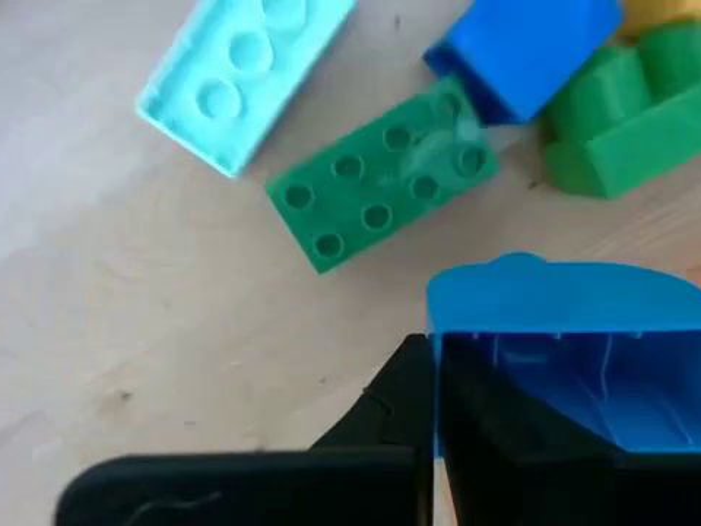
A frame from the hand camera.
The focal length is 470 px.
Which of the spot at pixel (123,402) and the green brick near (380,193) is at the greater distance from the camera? The spot at pixel (123,402) is deeper.
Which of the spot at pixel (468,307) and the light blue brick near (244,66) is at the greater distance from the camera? The light blue brick near (244,66) is deeper.
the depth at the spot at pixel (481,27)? It's 11.7 centimetres away.
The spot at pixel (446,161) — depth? 13.7 centimetres, roughly.
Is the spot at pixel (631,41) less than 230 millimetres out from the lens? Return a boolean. True
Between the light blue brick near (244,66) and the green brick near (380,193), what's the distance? It's about 5.2 centimetres.
